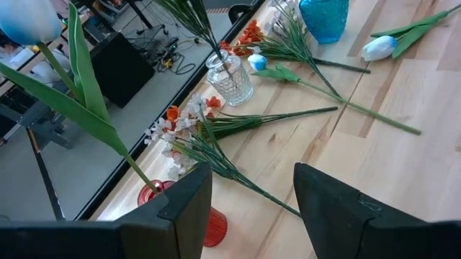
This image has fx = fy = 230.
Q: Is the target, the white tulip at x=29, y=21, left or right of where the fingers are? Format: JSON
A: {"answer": "left"}
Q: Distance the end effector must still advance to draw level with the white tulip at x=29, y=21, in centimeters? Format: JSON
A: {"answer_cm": 5.8}
